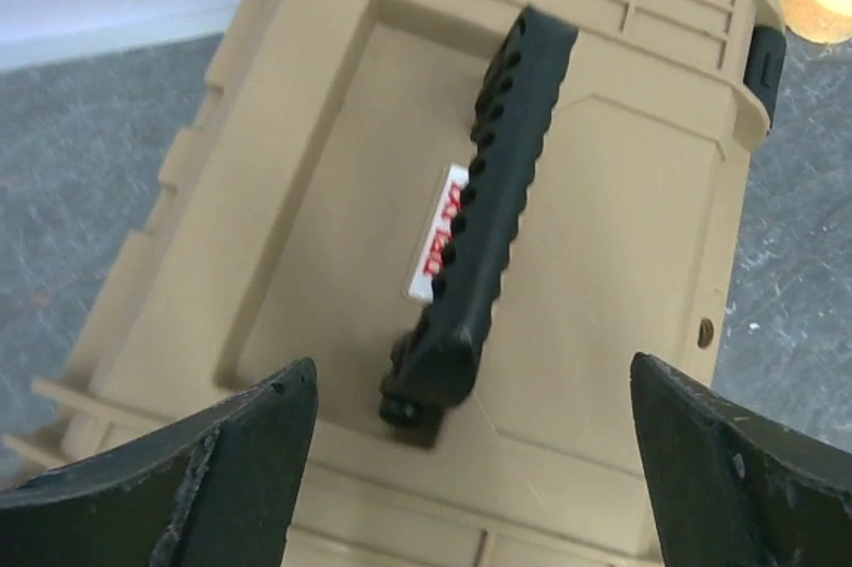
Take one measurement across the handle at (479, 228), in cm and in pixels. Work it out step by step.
Real size ≈ 14.5 cm
Endpoints: (414, 424), (550, 16)
Size in pixels = √((550 - 414)² + (424 - 16)²) = 430 px
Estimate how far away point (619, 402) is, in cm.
21.2
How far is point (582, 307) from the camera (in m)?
0.218
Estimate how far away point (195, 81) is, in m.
0.438
